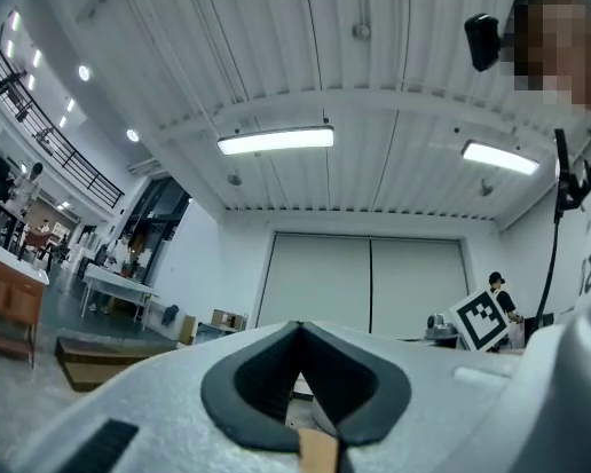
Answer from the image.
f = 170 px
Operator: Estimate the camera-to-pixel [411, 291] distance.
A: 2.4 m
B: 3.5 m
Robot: A
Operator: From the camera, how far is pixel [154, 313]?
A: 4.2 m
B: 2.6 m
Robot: B
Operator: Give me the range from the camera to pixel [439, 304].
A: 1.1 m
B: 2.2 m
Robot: B
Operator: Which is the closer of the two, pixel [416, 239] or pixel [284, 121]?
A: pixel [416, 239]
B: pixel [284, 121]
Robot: B
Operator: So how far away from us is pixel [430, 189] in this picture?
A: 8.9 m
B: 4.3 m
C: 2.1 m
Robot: C
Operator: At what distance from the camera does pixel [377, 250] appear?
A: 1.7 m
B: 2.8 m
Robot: B
